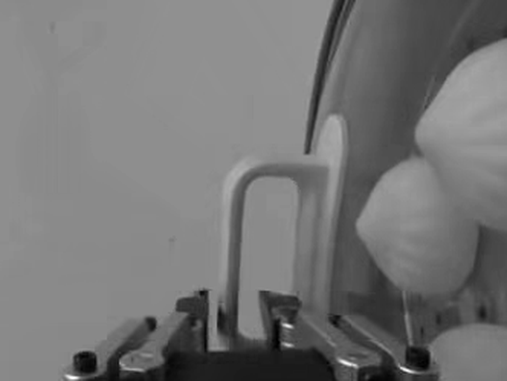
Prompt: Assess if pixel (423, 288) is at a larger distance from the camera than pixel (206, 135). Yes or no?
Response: no

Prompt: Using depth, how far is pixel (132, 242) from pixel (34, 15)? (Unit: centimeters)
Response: 26.3

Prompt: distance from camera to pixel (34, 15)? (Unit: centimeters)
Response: 51.0

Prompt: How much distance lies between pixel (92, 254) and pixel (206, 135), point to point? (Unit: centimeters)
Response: 18.1

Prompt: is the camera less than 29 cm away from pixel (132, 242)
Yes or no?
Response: no

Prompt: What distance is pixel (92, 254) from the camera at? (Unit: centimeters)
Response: 53.9

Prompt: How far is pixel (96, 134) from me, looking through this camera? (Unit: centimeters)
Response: 52.9

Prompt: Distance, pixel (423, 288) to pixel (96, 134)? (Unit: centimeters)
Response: 37.8

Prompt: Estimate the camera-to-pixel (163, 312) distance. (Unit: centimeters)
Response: 56.0

